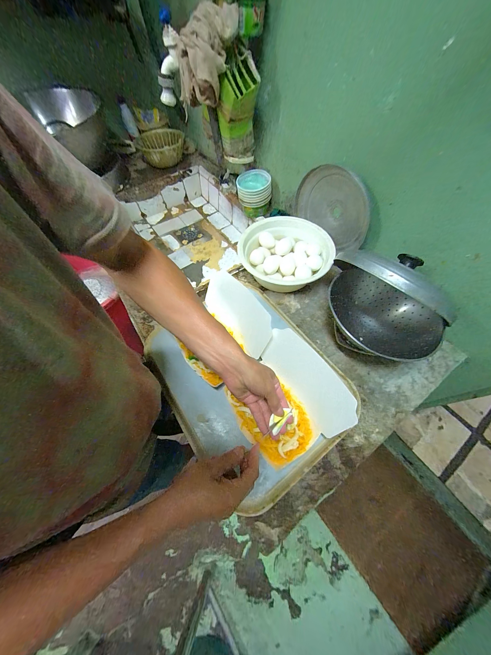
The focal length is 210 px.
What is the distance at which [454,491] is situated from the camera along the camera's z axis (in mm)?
909

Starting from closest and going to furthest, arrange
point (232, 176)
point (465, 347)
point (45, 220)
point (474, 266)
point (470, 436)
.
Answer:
point (45, 220) → point (474, 266) → point (465, 347) → point (232, 176) → point (470, 436)

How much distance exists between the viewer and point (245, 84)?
19.94 inches

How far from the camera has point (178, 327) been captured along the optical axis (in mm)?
317

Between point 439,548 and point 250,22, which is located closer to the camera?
point 250,22

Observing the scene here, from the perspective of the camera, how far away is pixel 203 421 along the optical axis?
0.434 metres

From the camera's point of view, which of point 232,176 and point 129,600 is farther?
point 129,600

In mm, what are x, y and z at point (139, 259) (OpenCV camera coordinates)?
(-151, -97, 301)

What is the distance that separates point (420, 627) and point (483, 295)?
123.5cm

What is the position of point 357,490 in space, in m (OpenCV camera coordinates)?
(0.534, 0.775, 1.007)

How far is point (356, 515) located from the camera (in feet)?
3.115

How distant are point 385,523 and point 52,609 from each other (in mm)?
1247

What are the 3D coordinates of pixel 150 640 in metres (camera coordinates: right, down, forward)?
(-0.352, 1.155, 0.781)

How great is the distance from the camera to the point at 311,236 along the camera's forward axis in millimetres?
606

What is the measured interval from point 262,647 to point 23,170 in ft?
4.686

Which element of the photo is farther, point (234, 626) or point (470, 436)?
point (470, 436)

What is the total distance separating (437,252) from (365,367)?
0.926 ft

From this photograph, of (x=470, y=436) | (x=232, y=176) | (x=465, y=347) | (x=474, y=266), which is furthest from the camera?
(x=470, y=436)

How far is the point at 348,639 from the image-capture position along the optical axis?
782 mm

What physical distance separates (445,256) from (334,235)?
10.25 inches

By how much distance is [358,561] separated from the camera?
888 mm

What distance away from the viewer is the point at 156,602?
32.70 inches

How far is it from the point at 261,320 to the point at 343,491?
38.32 inches
